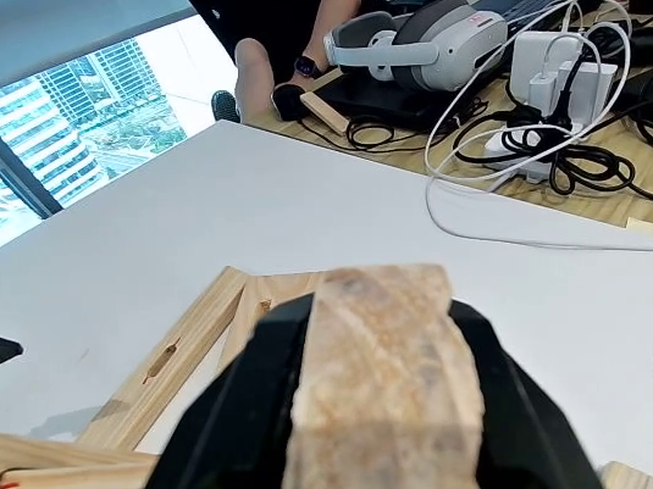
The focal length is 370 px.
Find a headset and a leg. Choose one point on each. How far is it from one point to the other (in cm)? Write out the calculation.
Headset: pixel (433, 49), depth ≈ 48.9 cm
Leg: pixel (254, 88), depth ≈ 71.9 cm
Difference across the image ≈ 31.6 cm
Depth difference = 71.9 − 48.9 = 23.0 cm
Distance = √(difference across the image² + depth difference²) = √(31.6² + 23.0²) = 39.1 cm
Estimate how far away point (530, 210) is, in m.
0.34
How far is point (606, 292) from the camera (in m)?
0.28
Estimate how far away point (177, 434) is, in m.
0.06
